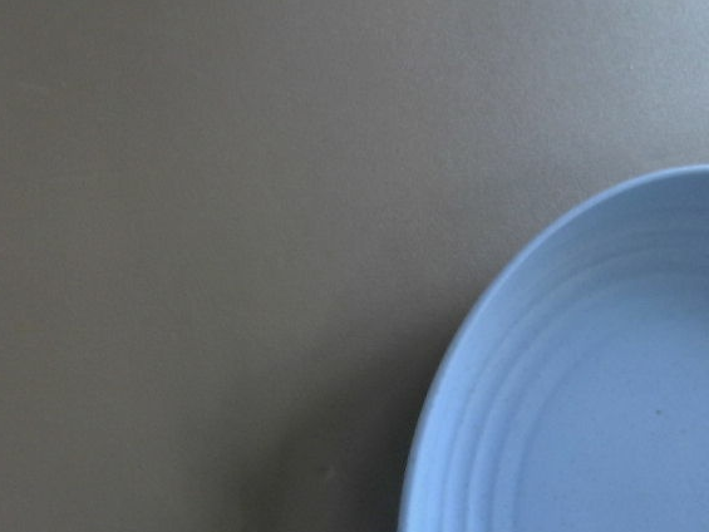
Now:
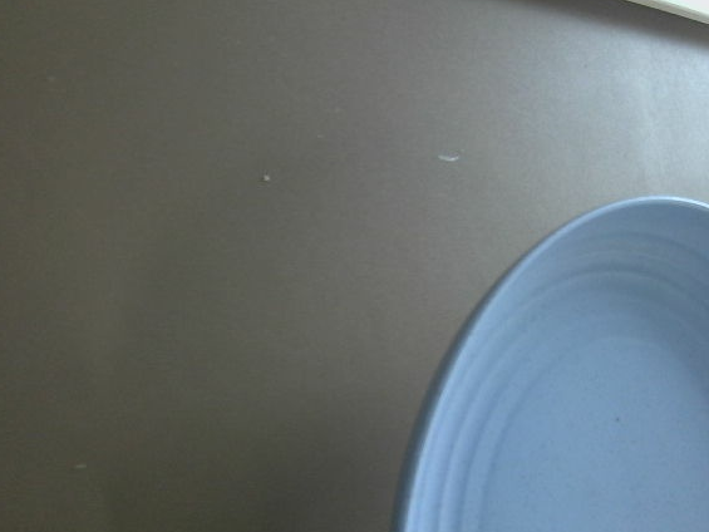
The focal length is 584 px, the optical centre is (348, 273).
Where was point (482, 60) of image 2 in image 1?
out of view
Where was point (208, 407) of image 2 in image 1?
out of view
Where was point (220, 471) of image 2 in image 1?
out of view
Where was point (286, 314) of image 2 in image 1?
out of view
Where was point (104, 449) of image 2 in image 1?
out of view
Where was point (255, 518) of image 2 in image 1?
out of view
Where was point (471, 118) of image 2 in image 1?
out of view
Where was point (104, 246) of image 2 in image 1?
out of view
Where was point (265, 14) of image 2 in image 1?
out of view
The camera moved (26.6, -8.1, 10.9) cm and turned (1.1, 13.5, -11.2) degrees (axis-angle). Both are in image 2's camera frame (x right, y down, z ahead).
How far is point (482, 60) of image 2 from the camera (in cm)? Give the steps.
Same point in image 1: out of view, so can't triangulate
Depth by eye ≈ 28.3 cm
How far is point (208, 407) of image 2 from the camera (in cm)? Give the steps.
Same point in image 1: out of view, so can't triangulate
Depth by eye ≈ 20.5 cm
